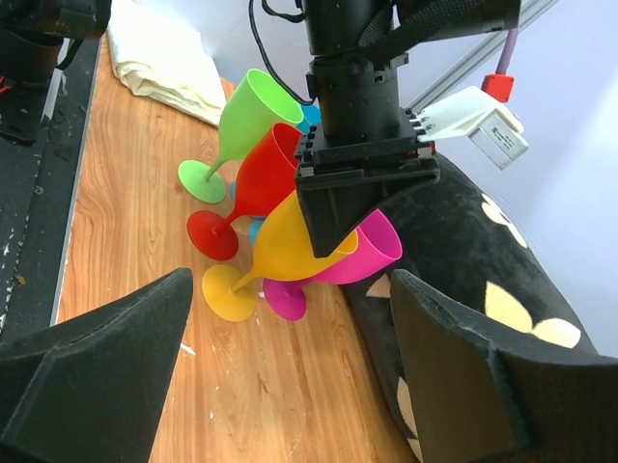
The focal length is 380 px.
- Tell me the distance from the viewpoint to the spot at (370, 170). Measure in centimetres.
- I'd estimate 25.2cm.
- How far does the camera sit from the spot at (245, 285) in centimetres?
- The depth is 46.9cm.
- From the camera's point of view, is the spot at (397, 207) more than 80cm away? Write 1 for yes and 0 for no.
- 0
- Which is nearer to us in this shot, the spot at (54, 232) or the spot at (574, 221)?
- The spot at (54, 232), by the look of it.
- Distance of the spot at (146, 75) from the lens in centimetres?
- Roughly 52.0cm.
- Is the spot at (266, 333) out past 30cm from the camera? Write 1 for yes and 0 for no.
- 1
